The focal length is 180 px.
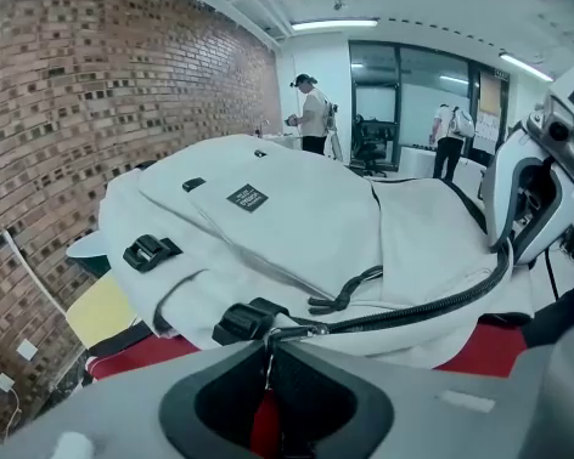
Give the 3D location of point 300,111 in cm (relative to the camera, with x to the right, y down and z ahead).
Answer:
(30.6, -231.2, 333.4)

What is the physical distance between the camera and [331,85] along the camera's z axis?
9.881 feet

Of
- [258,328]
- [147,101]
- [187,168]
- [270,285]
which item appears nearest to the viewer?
[258,328]

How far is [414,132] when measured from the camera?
10.194ft

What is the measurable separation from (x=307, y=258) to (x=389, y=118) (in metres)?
4.210

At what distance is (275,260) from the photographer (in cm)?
14.0

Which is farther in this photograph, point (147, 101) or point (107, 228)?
point (147, 101)

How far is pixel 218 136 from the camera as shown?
1.710 metres

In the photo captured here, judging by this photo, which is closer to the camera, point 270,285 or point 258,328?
point 258,328

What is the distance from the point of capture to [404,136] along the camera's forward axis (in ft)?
10.493

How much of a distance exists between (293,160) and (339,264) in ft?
0.606

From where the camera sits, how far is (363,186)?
0.272 m

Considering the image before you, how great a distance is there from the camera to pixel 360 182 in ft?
0.915

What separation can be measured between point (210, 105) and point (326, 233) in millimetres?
1974

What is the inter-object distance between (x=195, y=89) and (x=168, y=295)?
1.891 metres

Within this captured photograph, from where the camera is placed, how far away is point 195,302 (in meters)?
0.111

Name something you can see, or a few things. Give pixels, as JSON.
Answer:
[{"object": "dark zipper", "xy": [423, 307]}]

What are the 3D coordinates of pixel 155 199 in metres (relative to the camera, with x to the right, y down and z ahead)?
(-0.131, -0.033, 0.159)
